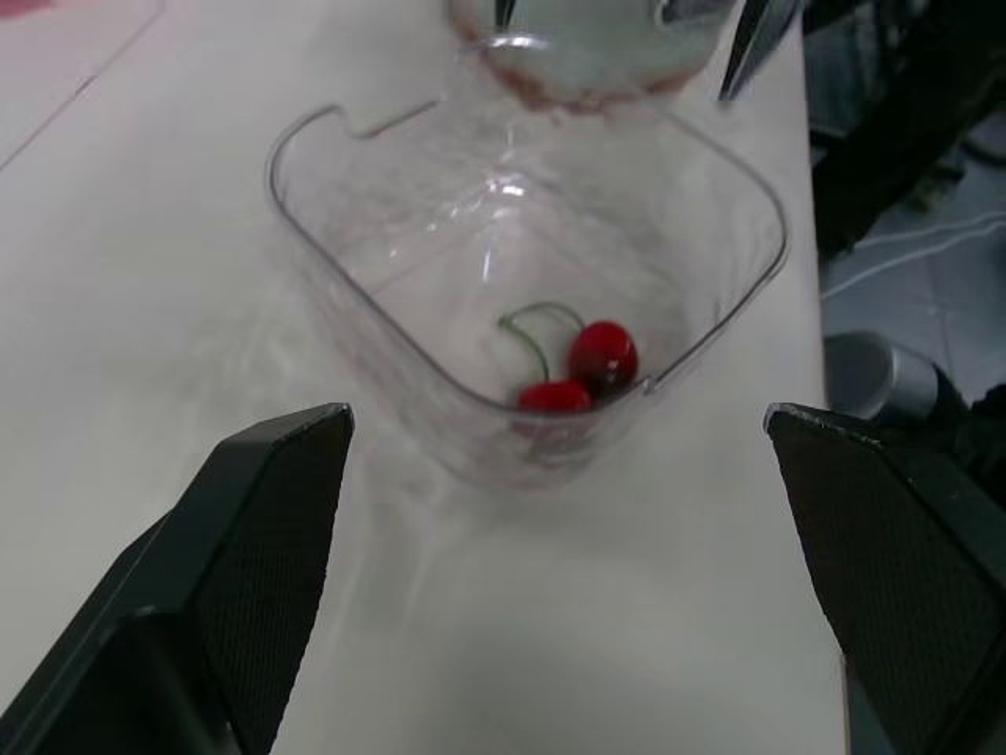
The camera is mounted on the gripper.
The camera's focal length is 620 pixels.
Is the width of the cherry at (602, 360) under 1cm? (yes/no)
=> No
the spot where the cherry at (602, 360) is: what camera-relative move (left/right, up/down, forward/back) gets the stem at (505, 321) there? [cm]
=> Right by 3.7cm / down by 1.8cm / back by 3.7cm
